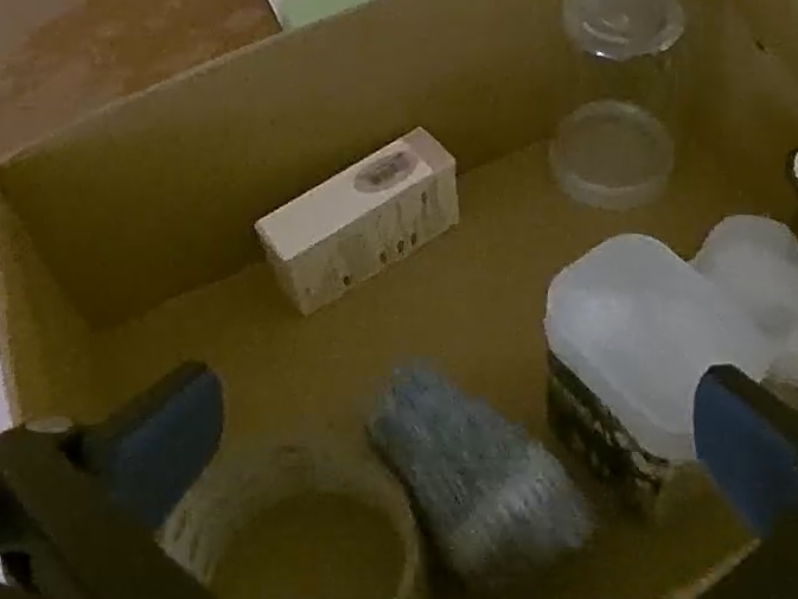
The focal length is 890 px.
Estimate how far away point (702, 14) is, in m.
0.357
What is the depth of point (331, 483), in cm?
28.5
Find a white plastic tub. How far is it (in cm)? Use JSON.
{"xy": [639, 342], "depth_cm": 24.0}
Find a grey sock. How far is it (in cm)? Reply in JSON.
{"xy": [476, 466], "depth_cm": 24.0}
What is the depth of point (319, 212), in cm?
33.1
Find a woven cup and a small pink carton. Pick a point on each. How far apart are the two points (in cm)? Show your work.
Woven cup: pixel (292, 541), depth: about 28.1 cm
Small pink carton: pixel (356, 217), depth: about 32.8 cm
Offset across the image: about 11.1 cm
Depth offset = 32.8 - 28.1 = 4.7 cm
Distance = sqrt(offset across the image^2 + depth offset^2) = sqrt(11.1^2 + 4.7^2) = 12.1 cm
